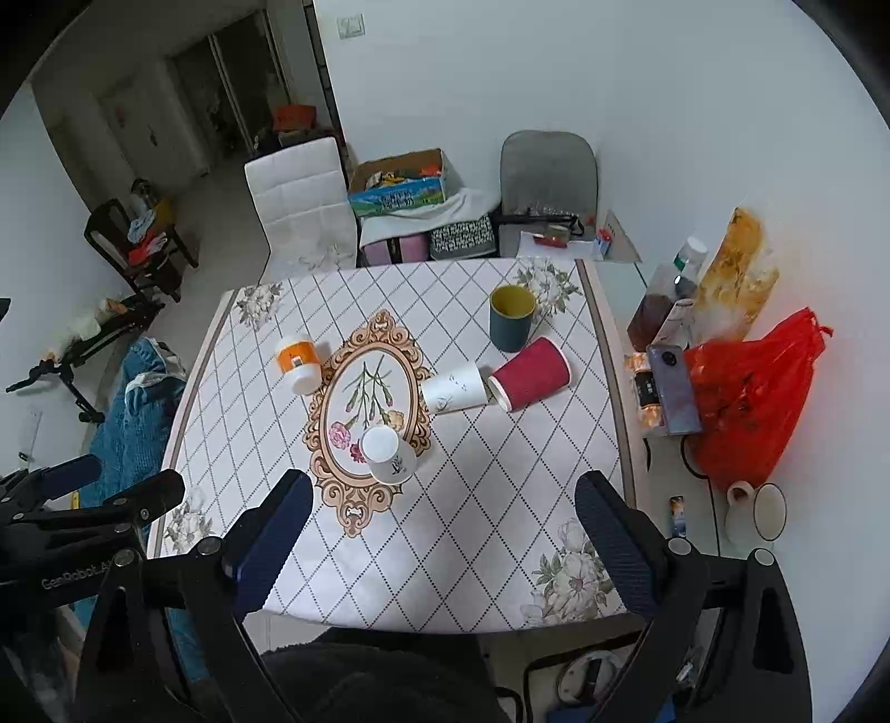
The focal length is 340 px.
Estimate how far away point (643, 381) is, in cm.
48.5
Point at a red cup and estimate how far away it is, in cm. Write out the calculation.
Position in the image: (539, 370)
Edges: (516, 355), (543, 397)
Span in the image = sqrt((543 - 516)**2 + (397 - 355)**2) = 50 px
True span ~ 7.6 cm
Distance = focal length * true span / span in the image = 340 * 7.6 / 50 = 51.7 cm
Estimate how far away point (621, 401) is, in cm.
52.1
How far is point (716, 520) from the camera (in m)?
0.399
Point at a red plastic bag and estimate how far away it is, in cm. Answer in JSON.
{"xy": [737, 387], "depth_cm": 37.8}
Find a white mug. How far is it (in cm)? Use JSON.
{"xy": [390, 457], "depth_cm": 42.1}
